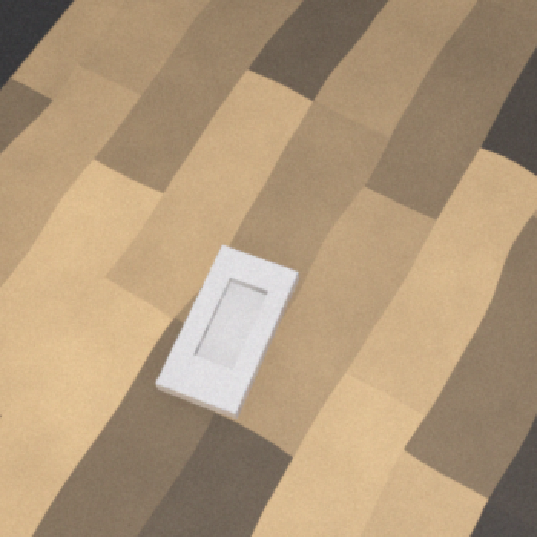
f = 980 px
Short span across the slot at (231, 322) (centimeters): 2.0
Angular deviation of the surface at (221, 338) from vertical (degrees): 90
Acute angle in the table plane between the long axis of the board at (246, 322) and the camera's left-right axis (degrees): 67
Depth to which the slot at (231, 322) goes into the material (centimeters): 0.6
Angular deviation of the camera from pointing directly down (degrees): 26
